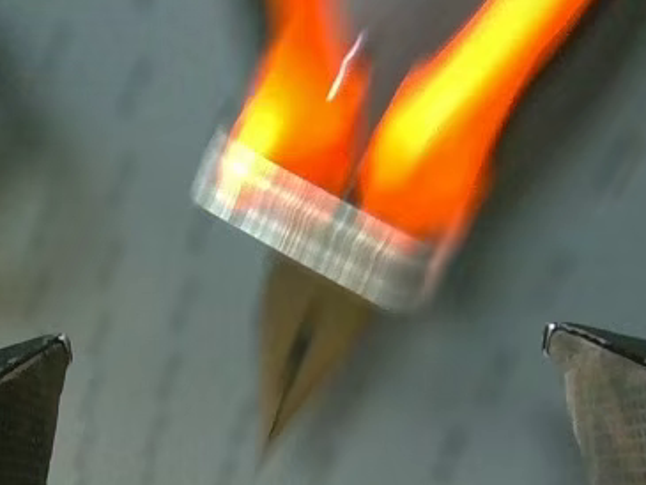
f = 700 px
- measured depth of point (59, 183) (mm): 169
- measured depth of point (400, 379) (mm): 150
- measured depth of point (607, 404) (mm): 93
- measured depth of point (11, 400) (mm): 78
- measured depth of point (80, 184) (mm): 167
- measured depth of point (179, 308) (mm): 169
